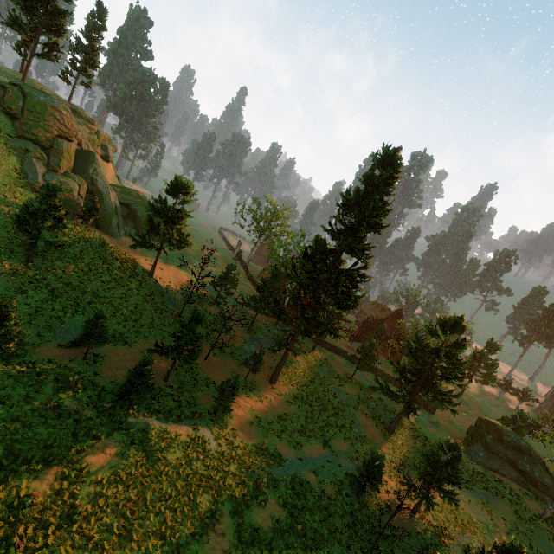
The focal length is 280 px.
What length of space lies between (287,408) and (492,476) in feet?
67.3

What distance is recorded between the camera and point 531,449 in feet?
91.3

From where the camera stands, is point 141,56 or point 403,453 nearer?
point 403,453

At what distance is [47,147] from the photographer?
1136 inches

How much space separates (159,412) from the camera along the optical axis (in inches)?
691

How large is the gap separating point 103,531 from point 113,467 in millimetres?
2337

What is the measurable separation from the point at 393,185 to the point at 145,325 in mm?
24670

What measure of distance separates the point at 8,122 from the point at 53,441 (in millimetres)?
31611

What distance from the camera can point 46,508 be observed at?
32.2 ft

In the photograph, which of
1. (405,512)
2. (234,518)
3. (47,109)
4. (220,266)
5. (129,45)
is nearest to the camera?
(234,518)

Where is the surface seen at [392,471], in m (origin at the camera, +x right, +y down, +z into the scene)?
(9.82, 16.52, 23.55)

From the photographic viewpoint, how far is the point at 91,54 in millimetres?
46344

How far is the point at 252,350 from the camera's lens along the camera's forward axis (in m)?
31.9

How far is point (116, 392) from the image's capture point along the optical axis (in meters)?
17.1

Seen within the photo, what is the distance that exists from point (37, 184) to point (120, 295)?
15.0 m

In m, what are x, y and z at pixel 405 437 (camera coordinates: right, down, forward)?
(13.48, 16.84, 29.05)

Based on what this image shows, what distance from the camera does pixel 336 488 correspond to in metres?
18.9

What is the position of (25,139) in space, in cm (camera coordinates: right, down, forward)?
(-2516, -1373, 2772)

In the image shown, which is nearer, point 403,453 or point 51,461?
point 51,461

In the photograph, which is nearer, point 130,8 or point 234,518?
point 234,518

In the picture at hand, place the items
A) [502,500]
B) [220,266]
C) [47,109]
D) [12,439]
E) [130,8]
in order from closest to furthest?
1. [12,439]
2. [502,500]
3. [47,109]
4. [220,266]
5. [130,8]

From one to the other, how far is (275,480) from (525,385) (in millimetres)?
82281

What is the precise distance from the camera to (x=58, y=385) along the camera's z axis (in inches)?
591
